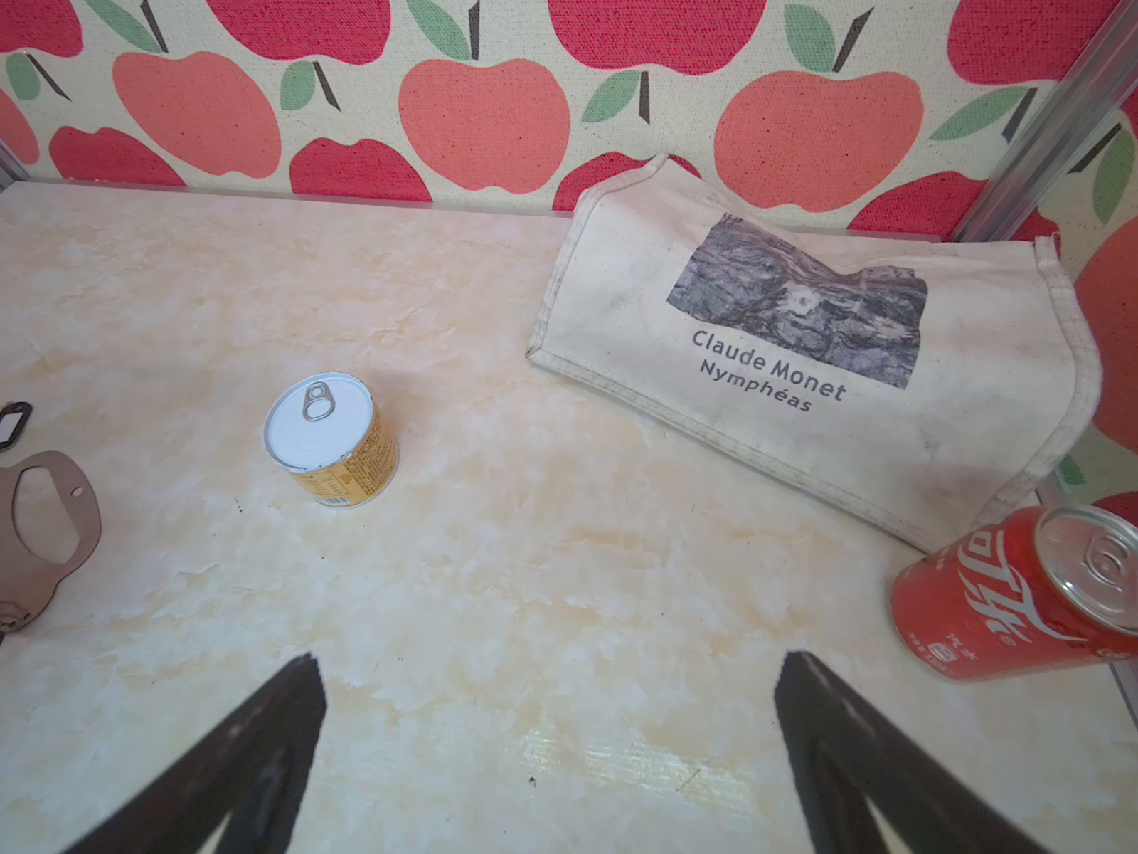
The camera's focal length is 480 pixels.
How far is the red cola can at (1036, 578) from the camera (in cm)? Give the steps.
Real span ≈ 7.2 cm
Edges: (1027, 508), (1048, 668)
Span in pixels = √((1048 - 1027)² + (668 - 508)²) = 161 px
Distance = focal length × real span / span in pixels = 480 × 7.2 / 161 = 21.5 cm
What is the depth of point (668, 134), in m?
0.499
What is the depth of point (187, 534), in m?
0.356
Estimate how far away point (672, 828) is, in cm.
25.7
